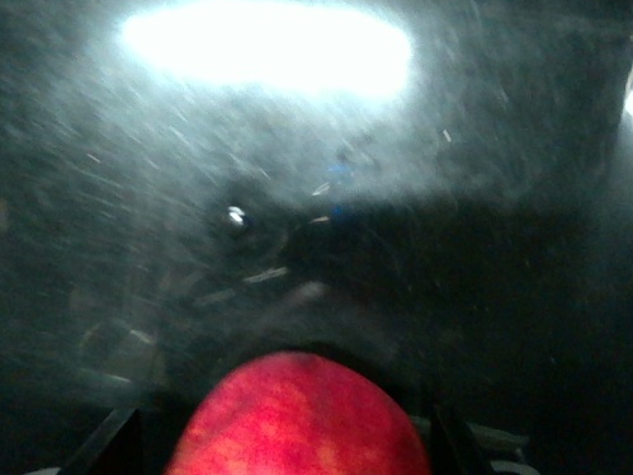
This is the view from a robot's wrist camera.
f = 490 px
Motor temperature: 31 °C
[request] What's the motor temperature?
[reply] 31 °C
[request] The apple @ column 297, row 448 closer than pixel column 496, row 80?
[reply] yes
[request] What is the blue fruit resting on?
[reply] The fruit is red, not blue; it's against a dark, shiny surface.
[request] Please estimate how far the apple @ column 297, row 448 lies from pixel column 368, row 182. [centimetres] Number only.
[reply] 7.6
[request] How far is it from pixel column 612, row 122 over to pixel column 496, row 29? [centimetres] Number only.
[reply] 4.2
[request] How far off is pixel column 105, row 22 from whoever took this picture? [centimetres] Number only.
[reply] 14.1
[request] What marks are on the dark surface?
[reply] It is covered in fine, pale scratches and scuffs.
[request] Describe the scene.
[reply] A rounded red fruit, which looks like an apple, sits at the bottom edge between dark gripper parts. Behind it is a dark, glossy surface with a bright light reflected near the top and some faint, blurry reflections.
